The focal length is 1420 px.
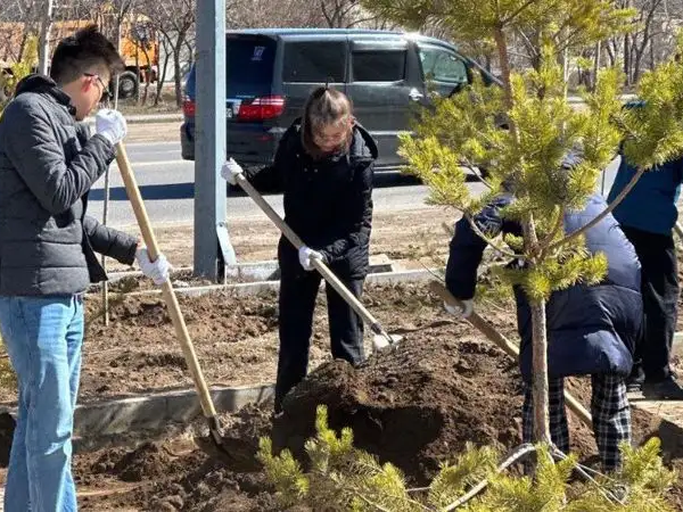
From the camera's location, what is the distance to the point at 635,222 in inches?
284

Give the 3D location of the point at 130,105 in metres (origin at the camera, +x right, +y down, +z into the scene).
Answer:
(-4.90, -3.50, 32.82)

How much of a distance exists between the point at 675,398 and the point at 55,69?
4.02m

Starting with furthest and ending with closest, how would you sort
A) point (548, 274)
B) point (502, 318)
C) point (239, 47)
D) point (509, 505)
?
point (239, 47)
point (502, 318)
point (548, 274)
point (509, 505)

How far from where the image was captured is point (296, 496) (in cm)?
394

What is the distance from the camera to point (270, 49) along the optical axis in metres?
16.6

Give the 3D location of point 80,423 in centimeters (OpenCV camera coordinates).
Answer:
(-128, 82, 695)

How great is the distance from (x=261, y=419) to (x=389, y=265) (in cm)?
419

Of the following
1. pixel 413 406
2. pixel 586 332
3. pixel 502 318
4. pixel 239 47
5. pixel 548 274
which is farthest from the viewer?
pixel 239 47

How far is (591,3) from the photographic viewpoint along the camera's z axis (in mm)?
4347

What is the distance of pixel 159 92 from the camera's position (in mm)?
32890

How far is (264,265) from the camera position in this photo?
33.7 feet

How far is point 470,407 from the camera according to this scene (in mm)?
5865

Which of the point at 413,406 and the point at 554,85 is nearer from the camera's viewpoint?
the point at 554,85

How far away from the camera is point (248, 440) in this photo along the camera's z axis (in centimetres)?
620

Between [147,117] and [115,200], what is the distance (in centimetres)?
1374

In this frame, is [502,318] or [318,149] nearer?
[318,149]

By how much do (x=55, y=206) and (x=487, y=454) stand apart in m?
1.60

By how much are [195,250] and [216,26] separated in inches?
63.9

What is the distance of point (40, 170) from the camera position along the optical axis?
4453 millimetres

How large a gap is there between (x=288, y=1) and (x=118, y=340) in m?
28.2

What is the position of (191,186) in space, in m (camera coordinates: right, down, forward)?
(-1.84, -0.86, 17.41)
